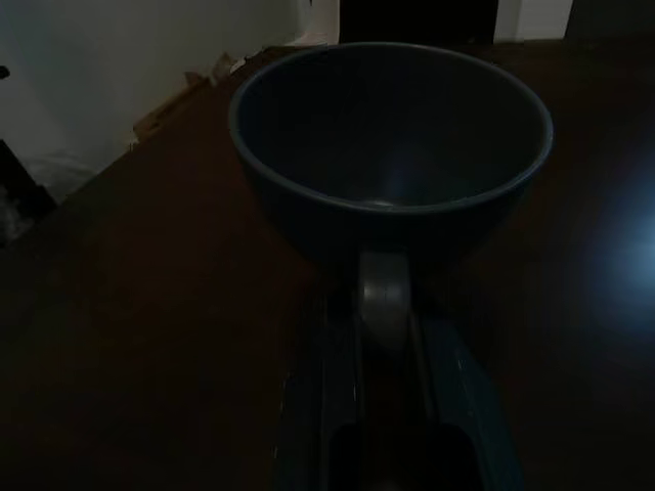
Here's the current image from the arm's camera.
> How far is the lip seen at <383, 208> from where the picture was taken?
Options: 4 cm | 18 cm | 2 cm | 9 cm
9 cm
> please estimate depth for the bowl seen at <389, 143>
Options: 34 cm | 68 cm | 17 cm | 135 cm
17 cm
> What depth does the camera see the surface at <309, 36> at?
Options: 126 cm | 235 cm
126 cm
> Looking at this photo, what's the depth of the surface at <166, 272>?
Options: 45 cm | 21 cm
21 cm
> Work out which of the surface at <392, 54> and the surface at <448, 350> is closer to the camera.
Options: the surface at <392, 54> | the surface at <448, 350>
the surface at <448, 350>
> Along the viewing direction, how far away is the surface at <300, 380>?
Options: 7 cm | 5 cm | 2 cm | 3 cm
7 cm
